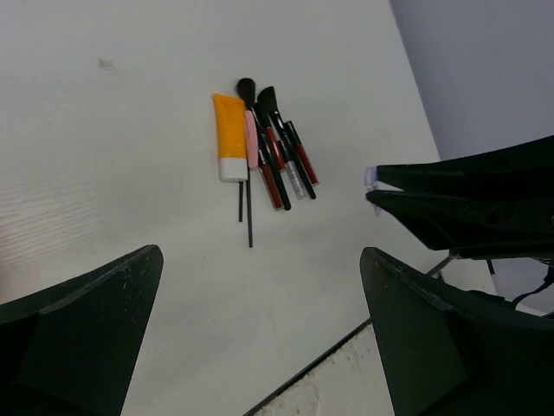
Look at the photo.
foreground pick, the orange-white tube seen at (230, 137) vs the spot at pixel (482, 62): The orange-white tube seen at (230, 137).
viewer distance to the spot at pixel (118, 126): 0.370 m.
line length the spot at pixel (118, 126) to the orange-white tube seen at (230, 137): 0.131 m.
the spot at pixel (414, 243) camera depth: 0.632 m.
